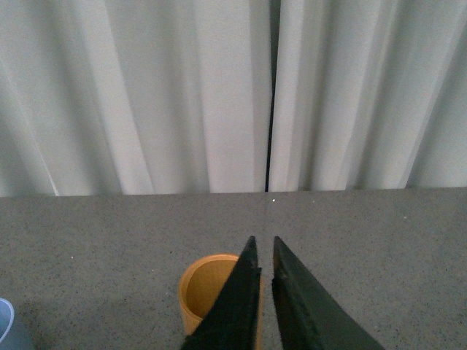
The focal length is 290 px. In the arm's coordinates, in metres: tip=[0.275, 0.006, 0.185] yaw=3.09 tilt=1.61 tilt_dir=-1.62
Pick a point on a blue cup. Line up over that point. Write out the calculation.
Blue cup: at (15, 338)
Going straight down, the gripper lands: below the picture
Offset right in the picture ~ -0.221 m
Offset up in the picture ~ 0.091 m
Picture right, in the arm's axes = (cos(yaw), sin(yaw)) = (cos(3.09), sin(3.09)) = (-0.999, 0.052)
Picture up, in the arm's axes = (-sin(yaw), cos(yaw)) = (-0.052, -0.999)
Move = offset right * picture right + offset up * picture up = -0.221 * (-0.999, 0.052) + 0.091 * (-0.052, -0.999) = (0.216, -0.102) m
New position = tip + move = (0.275, 0.006) + (0.216, -0.102) = (0.491, -0.096) m
Length of the move = sqrt(0.216**2 + (-0.102)**2) = 0.239 m
Lined up to begin with (within 0.02 m)? 0.239 >= 0.02, so no
